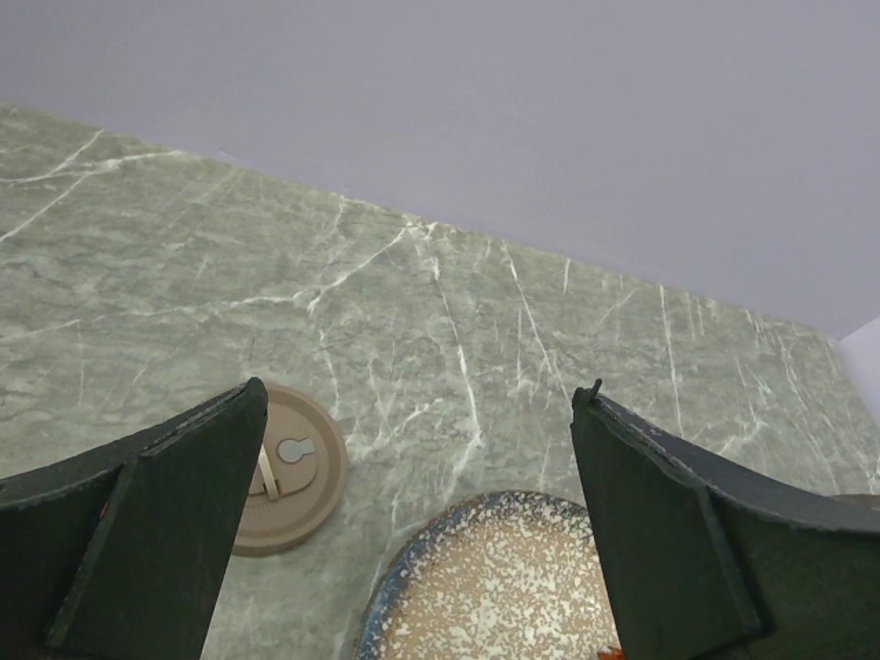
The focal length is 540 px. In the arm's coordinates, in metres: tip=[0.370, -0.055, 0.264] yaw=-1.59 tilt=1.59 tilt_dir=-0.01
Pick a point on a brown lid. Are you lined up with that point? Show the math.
Brown lid: at (297, 484)
Spot straight below the gripper: (266, 608)
Offset right in the image ~ 0.003 m
Offset up in the image ~ 0.072 m
Image right, in the arm's axes = (cos(yaw), sin(yaw)) = (cos(-1.59), sin(-1.59)) = (-0.019, -1.000)
Image up, in the arm's axes = (-sin(yaw), cos(yaw)) = (1.000, -0.019)
Move = offset right * image right + offset up * image up = 0.003 * (-0.019, -1.000) + 0.072 * (1.000, -0.019) = (0.072, -0.004) m
Target = tip + move = (0.370, -0.055) + (0.072, -0.004) = (0.442, -0.059) m
Distance to move = sqrt(0.072**2 + (-0.004)**2) = 0.072 m
Lined up (within 0.02 m)? 0.072 >= 0.02, so no
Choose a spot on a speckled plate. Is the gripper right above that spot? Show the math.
Speckled plate: at (499, 578)
Spot straight below the gripper: (266, 608)
Offset right in the image ~ 0.156 m
Offset up in the image ~ 0.035 m
Image right, in the arm's axes = (cos(yaw), sin(yaw)) = (cos(-1.59), sin(-1.59)) = (-0.019, -1.000)
Image up, in the arm's axes = (-sin(yaw), cos(yaw)) = (1.000, -0.019)
Move = offset right * image right + offset up * image up = 0.156 * (-0.019, -1.000) + 0.035 * (1.000, -0.019) = (0.032, -0.157) m
Target = tip + move = (0.370, -0.055) + (0.032, -0.157) = (0.402, -0.212) m
Distance to move = sqrt(0.032**2 + (-0.157)**2) = 0.160 m
Lined up (within 0.02 m)? 0.160 >= 0.02, so no
